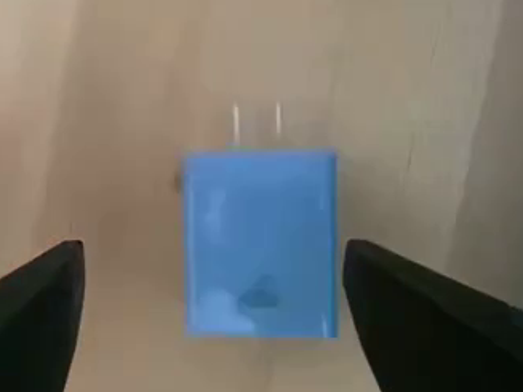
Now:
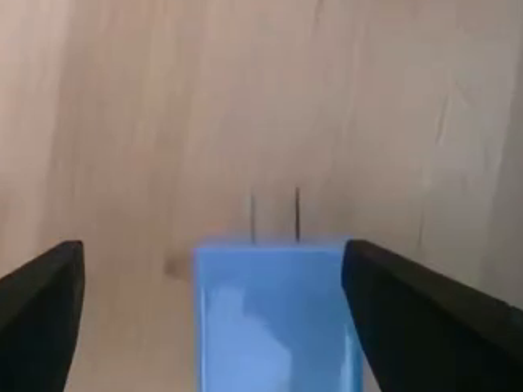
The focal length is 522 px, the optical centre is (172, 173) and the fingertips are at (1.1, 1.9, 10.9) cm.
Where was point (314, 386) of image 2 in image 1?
[294, 280]
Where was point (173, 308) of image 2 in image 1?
[170, 219]
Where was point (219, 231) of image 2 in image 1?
[215, 146]
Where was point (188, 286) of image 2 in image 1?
[180, 193]
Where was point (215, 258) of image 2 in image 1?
[207, 162]
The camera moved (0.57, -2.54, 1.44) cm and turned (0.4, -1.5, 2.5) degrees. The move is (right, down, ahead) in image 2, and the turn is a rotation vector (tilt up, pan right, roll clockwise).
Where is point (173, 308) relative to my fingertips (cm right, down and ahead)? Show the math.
Same point in image 1: (170, 219)
Lens distortion: small
Corrected for the turn = (170, 219) rotated by (-0.4, 1.5, -2.5) degrees = (186, 222)
Parallax in y = 222 - 308 = -86 px
Pixels from centre = 222 - 173 = 49 px
Depth = (focal length * move down - pixels from centre * move ahead) / parallax = (522 * (-2.54) - 49 * 1.44) / (-86) = (-1325.88 - 70.56) / (-86) = -1396.44 / (-86) = 16.2 cm
Right of the camera = (x - centre x) * depth / focal length = (173 - 172) * 16.2 / 522 = 0.0 cm
Down from the camera = (y - centre y) * depth / focal length = (308 - 173) * 16.2 / 522 = 4.2 cm
From the fingertips = (right, down, depth) - fingertips = (0.0, 4.2, 16.2) - (1.1, 1.9, 10.9) = (-1.1, 2.3, 5.3) cm
Between the fingers? no
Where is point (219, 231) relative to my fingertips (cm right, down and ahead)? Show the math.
Same point in image 1: (215, 146)
Lens distortion: small
Corrected for the turn = (215, 146) rotated by (-0.4, 1.5, -2.5) degrees = (228, 147)
Parallax in y = 147 - 231 = -84 px
Pixels from centre = 147 - 173 = -26 px
Depth = (focal length * move down - pixels from centre * move ahead) / parallax = (522 * (-2.54) - (-26) * 1.44) / (-84) = (-1325.88 - (-37.44)) / (-84) = -1288.44 / (-84) = 15.3 cm
Right of the camera = (x - centre x) * depth / focal length = (219 - 172) * 15.3 / 522 = 1.4 cm
Down from the camera = (y - centre y) * depth / focal length = (231 - 173) * 15.3 / 522 = 1.7 cm
From the fingertips = (right, down, depth) - fingertips = (1.4, 1.7, 15.3) - (1.1, 1.9, 10.9) = (0.3, -0.2, 4.4) cm
Between the fingers? no
